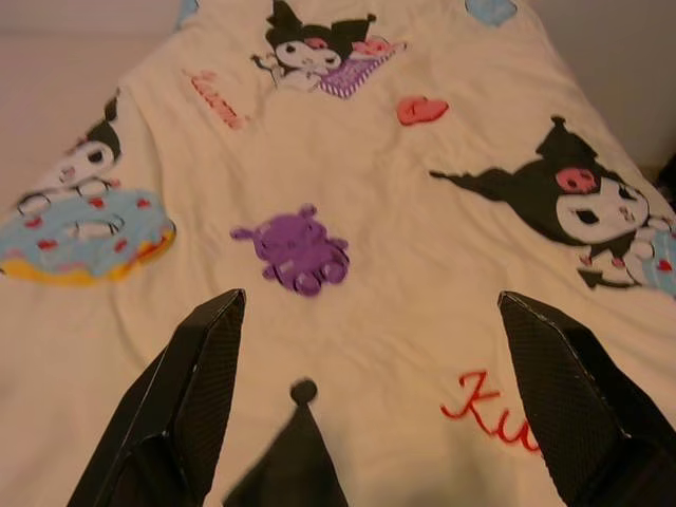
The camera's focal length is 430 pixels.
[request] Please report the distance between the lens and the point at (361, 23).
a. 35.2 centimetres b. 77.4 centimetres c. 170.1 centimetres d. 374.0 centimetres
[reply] b
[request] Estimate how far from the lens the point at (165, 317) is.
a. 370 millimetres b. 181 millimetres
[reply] a
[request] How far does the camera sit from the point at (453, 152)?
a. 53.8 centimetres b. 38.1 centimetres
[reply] a
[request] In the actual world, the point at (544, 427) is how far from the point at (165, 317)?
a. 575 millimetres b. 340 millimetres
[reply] b
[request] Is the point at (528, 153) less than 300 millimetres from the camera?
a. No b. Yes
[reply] a
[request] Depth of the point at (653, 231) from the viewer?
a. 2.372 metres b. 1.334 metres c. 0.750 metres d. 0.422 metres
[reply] d
